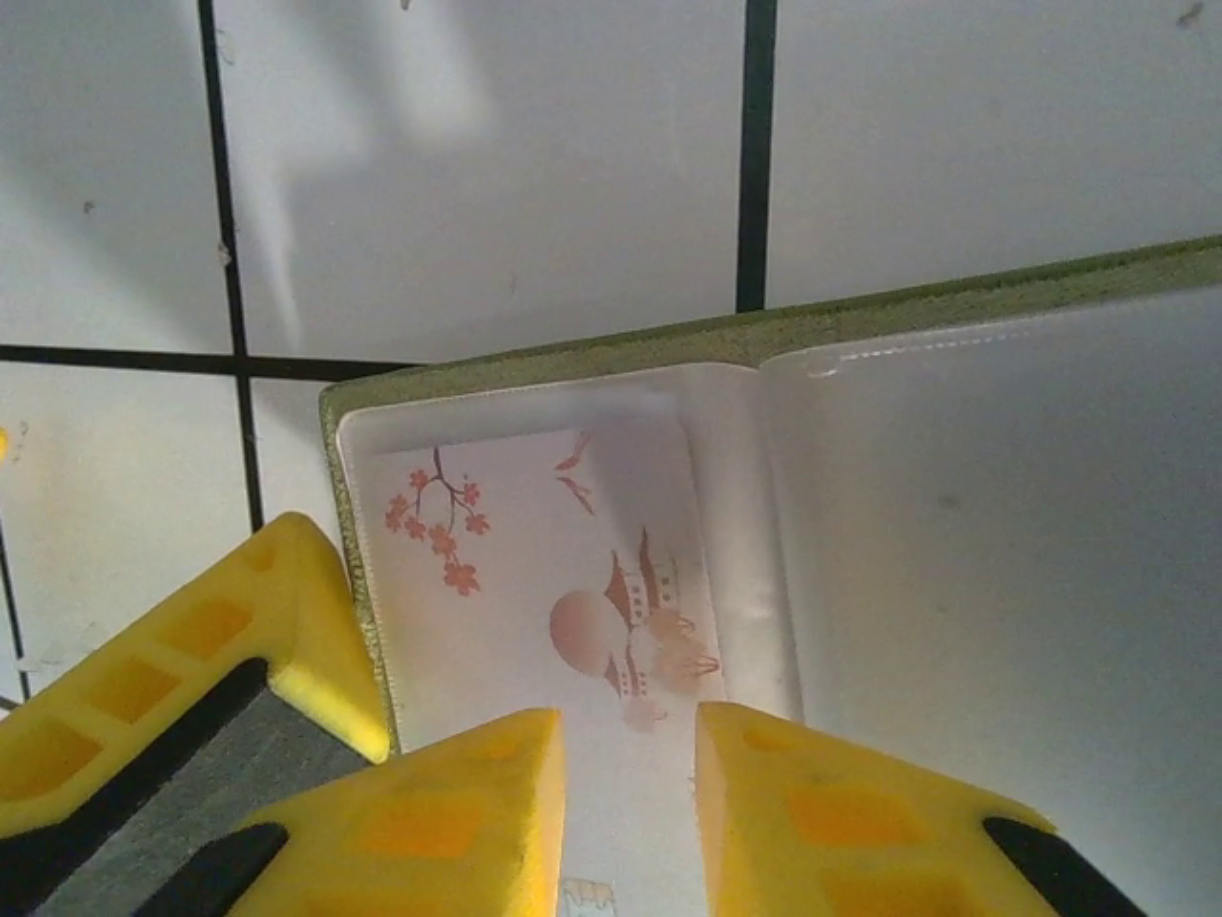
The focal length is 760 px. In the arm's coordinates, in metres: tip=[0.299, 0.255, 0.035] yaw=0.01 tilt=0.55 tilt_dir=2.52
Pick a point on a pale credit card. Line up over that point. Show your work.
Pale credit card: at (545, 574)
Going straight down, the gripper lands at: (672, 696)
Gap right in the picture ≈ -0.018 m
Gap up in the picture ≈ 0.016 m
Picture right, in the arm's axes = (cos(yaw), sin(yaw)) = (cos(0.01), sin(0.01)) = (1.000, 0.010)
Picture up, in the arm's axes = (-sin(yaw), cos(yaw)) = (-0.010, 1.000)
Move = gap right × picture right + gap up × picture up = -0.018 × (1.000, 0.010) + 0.016 × (-0.010, 1.000) = (-0.018, 0.016) m
Goal = tip + move = (0.299, 0.255) + (-0.018, 0.016) = (0.281, 0.271) m
Distance to move = √((-0.018)² + 0.016²) = 0.024 m
Already lined up (within 0.02 m)? 0.024 ≥ 0.02, so no
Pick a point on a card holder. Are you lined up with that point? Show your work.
Card holder: at (802, 329)
Going straight down, the gripper lands at: (672, 696)
Gap right in the picture ≈ 0.016 m
Gap up in the picture ≈ 0.050 m
Picture right, in the arm's axes = (cos(yaw), sin(yaw)) = (cos(0.01), sin(0.01)) = (1.000, 0.010)
Picture up, in the arm's axes = (-sin(yaw), cos(yaw)) = (-0.010, 1.000)
Move = gap right × picture right + gap up × picture up = 0.016 × (1.000, 0.010) + 0.050 × (-0.010, 1.000) = (0.015, 0.050) m
Goal = tip + move = (0.299, 0.255) + (0.015, 0.050) = (0.314, 0.305) m
Distance to move = √(0.015² + 0.050²) = 0.052 m
Lined up (within 0.02 m)? 0.052 ≥ 0.02, so no
